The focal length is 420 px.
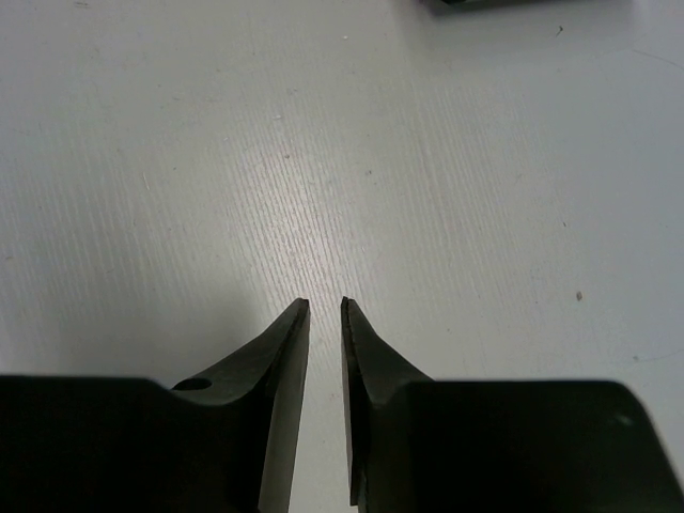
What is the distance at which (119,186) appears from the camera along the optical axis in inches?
9.11

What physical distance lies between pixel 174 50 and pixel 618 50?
0.34 m

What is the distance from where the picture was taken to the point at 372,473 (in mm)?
63

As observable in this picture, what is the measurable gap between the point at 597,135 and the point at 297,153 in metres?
0.24

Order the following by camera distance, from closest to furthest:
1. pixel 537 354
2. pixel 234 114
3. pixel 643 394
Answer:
pixel 234 114
pixel 537 354
pixel 643 394

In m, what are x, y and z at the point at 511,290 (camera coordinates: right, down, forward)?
(0.121, 0.019, 0.299)

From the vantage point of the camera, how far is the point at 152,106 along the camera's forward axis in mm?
238

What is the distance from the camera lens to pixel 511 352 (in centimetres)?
29.6

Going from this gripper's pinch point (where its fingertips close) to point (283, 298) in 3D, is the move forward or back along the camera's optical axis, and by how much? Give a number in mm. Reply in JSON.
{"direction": "forward", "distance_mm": 104}

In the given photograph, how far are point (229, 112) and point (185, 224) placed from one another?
73mm

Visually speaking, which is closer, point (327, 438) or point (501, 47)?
point (327, 438)

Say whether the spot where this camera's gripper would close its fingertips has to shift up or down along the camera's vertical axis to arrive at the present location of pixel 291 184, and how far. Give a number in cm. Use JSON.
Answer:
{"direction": "up", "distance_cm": 6.5}

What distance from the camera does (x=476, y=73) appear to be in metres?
0.30

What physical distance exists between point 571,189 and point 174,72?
289mm

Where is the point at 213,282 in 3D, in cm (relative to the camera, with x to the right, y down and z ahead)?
(-7.5, 1.1, 24.3)

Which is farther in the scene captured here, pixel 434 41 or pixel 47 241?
pixel 434 41

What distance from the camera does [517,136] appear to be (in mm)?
307

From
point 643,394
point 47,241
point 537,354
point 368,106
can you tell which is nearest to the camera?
point 47,241

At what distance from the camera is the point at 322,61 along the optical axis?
0.27m

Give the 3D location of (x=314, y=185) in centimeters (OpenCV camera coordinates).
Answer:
(-1.7, -4.8, 26.2)

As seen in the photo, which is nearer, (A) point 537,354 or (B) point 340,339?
(B) point 340,339

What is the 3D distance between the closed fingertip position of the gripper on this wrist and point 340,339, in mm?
117

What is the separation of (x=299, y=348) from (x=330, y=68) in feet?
0.68

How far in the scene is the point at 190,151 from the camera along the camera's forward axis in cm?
24.3

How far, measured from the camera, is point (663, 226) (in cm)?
34.2

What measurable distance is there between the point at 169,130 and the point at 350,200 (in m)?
0.11

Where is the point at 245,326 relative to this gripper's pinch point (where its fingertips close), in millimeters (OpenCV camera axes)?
(-51, 21, 97)
